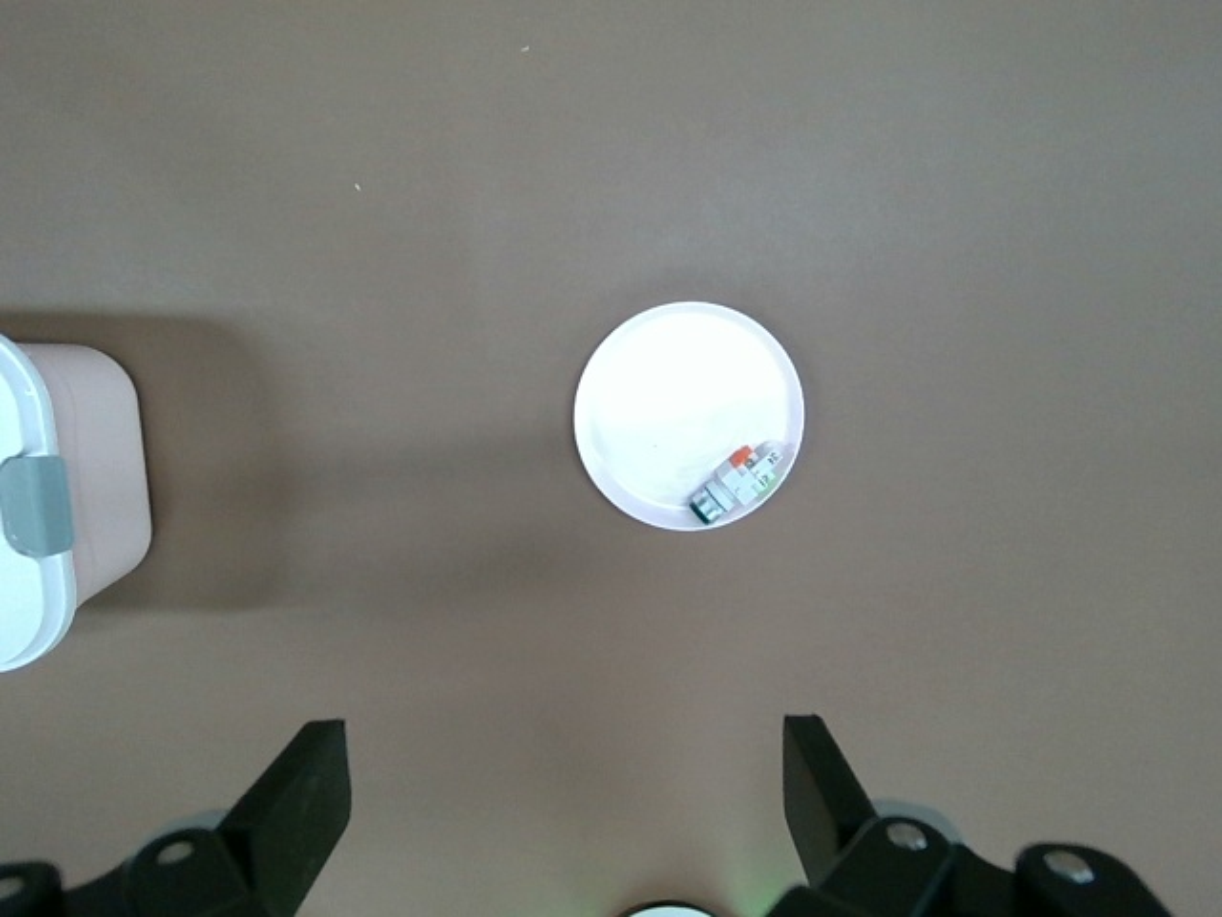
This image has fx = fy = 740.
Q: Edge to edge, how wide is the white plate at x=690, y=383?
[A] 0.18 meters [B] 0.31 meters [C] 0.54 meters
A: [A] 0.18 meters
Q: So how far away from us is the white plate at x=690, y=383 in this picture?
[A] 0.60 meters [B] 1.16 meters
A: [A] 0.60 meters
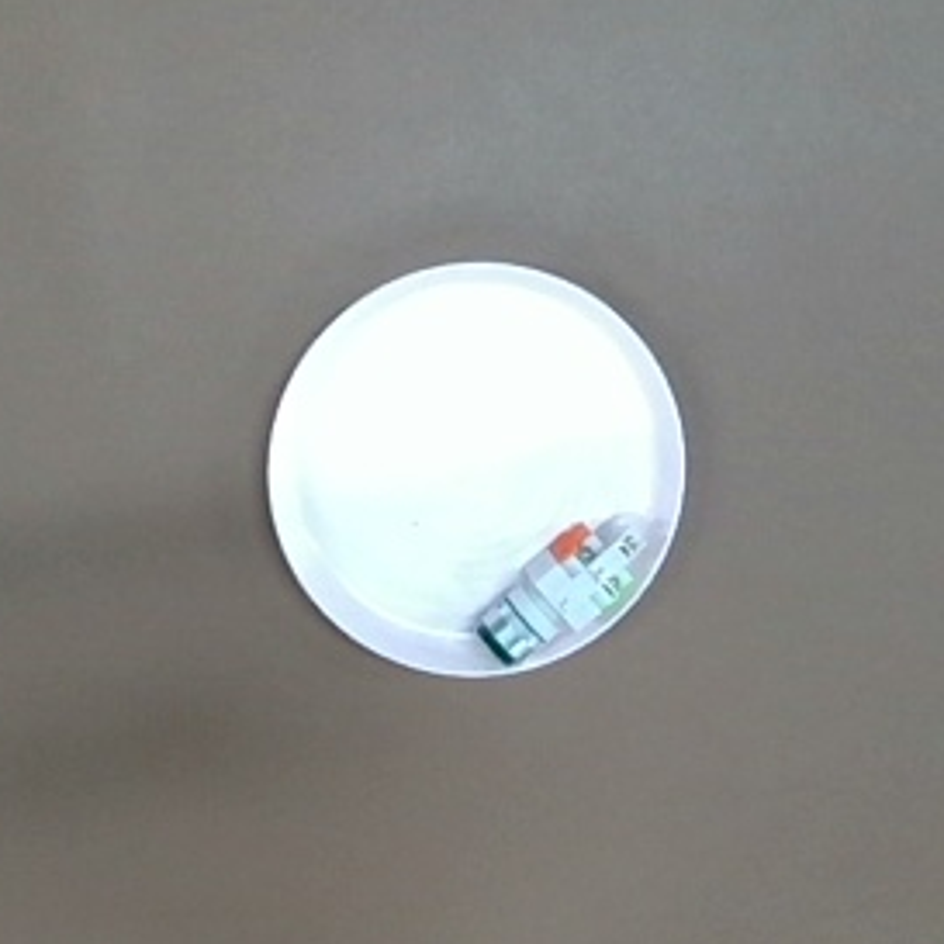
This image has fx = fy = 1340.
Q: So how far away from us is the white plate at x=478, y=409 in this picture?
[A] 0.37 meters [B] 0.60 meters
A: [B] 0.60 meters
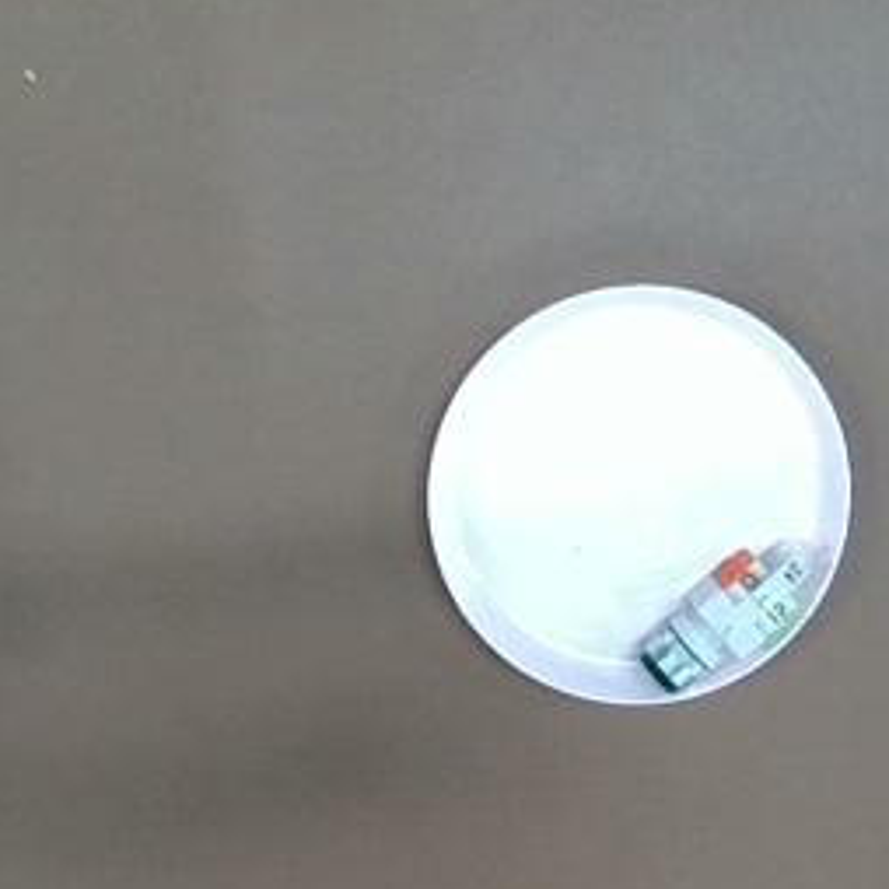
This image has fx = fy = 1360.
Q: So how far away from us is the white plate at x=642, y=435 in this picture?
[A] 0.30 meters [B] 0.85 meters [C] 0.60 meters [D] 0.42 meters
A: [C] 0.60 meters
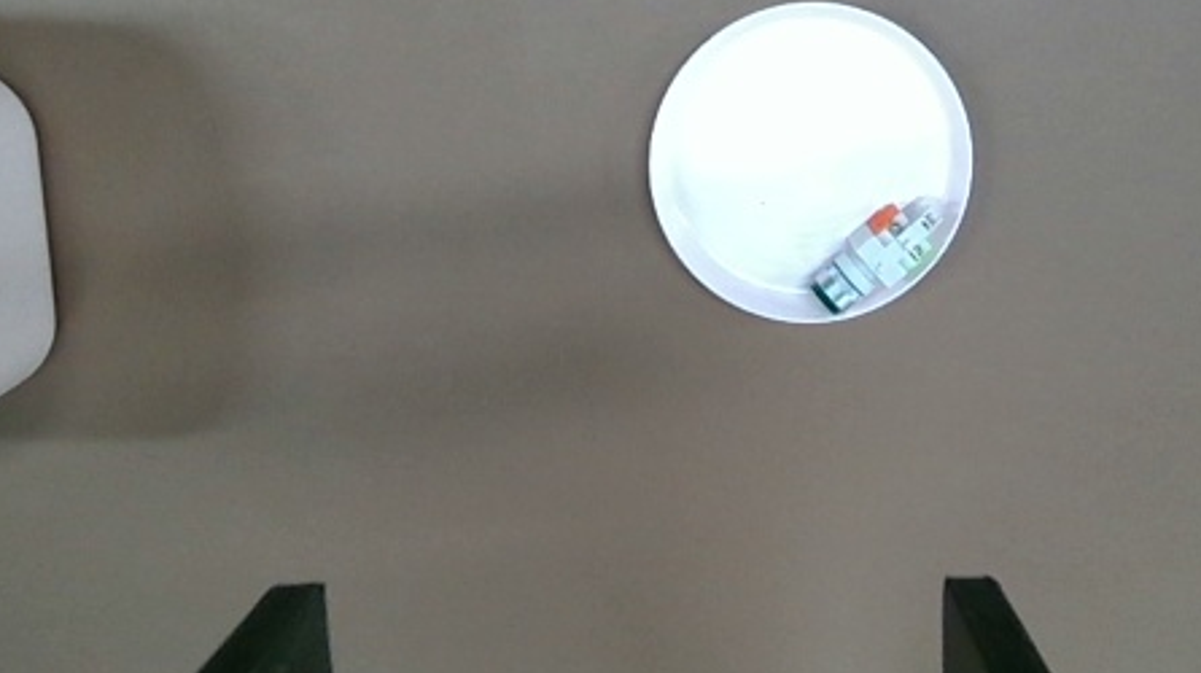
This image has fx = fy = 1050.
Q: So how far away from us is the white plate at x=811, y=119 in this picture?
[A] 0.60 meters [B] 0.37 meters
A: [A] 0.60 meters
